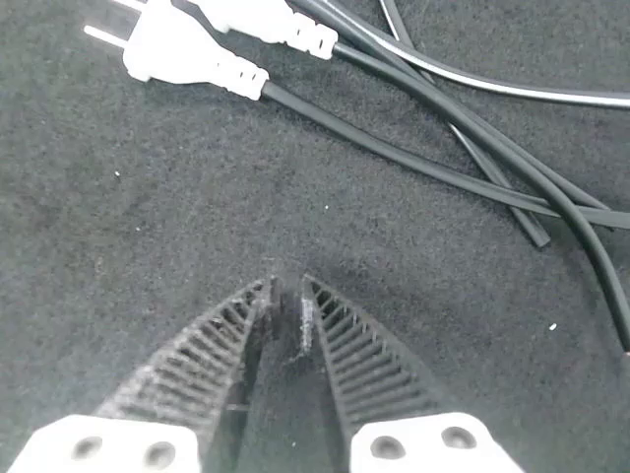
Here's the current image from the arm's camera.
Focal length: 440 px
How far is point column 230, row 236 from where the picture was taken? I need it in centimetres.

13.3

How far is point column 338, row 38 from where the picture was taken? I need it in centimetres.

13.8

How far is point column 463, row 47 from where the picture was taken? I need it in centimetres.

14.1

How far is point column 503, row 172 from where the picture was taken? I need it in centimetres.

14.0

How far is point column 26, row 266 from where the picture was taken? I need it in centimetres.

12.8

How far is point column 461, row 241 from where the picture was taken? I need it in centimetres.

13.8

